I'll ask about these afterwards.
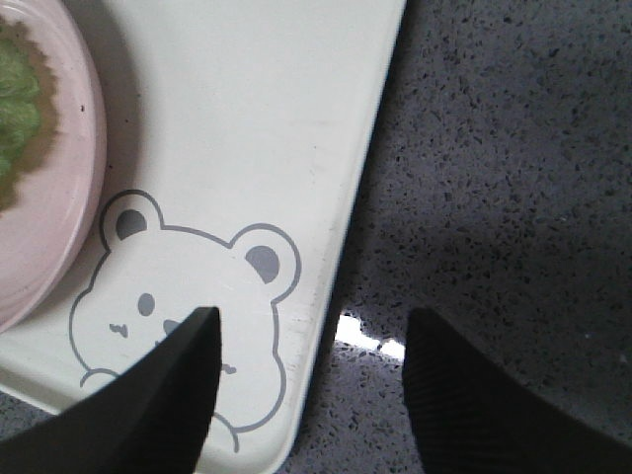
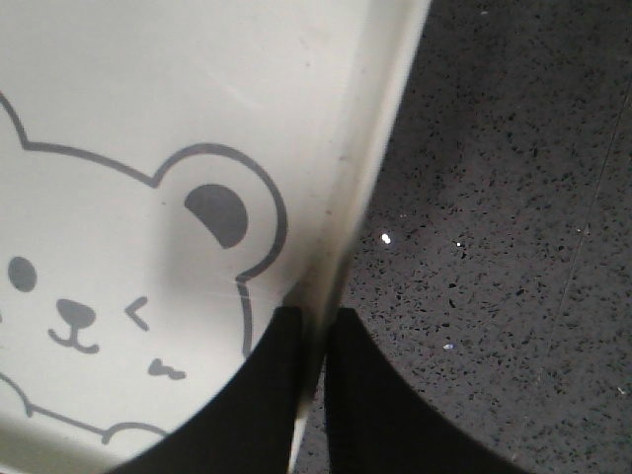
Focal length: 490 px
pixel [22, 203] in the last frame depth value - 12.9 cm
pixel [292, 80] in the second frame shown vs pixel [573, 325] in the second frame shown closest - pixel [292, 80] in the second frame shown
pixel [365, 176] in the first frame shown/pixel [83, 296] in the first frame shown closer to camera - pixel [365, 176] in the first frame shown
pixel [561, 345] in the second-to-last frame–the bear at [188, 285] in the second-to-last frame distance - 15.3 cm
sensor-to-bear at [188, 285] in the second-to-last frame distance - 22.0 cm
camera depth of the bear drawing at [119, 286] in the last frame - 12.8 cm
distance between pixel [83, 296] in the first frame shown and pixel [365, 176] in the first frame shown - 14.9 cm
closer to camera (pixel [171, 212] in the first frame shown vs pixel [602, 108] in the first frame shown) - pixel [602, 108] in the first frame shown
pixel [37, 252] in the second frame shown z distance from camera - 13.1 cm
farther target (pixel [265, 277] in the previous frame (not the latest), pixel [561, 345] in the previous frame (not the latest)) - pixel [265, 277] in the previous frame (not the latest)
